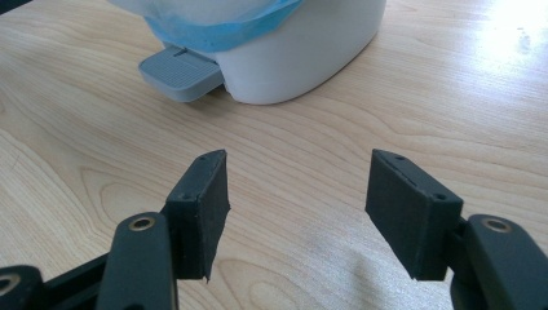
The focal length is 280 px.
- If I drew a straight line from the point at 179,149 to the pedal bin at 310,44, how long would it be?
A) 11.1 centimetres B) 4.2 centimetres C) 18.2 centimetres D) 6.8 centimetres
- A
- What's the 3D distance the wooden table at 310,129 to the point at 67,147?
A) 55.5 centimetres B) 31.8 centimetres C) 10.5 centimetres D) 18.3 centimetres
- D
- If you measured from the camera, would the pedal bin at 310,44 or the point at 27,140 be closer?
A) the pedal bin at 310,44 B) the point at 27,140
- A
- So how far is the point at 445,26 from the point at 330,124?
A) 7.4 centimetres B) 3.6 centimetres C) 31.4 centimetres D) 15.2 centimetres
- D
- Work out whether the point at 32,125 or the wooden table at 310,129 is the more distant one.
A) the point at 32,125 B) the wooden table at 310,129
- A
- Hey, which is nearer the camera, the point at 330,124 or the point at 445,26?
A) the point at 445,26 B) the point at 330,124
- B
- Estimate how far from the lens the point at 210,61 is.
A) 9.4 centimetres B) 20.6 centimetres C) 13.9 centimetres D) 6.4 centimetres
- B
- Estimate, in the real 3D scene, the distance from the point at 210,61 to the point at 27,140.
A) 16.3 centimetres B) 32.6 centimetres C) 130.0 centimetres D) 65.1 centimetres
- A
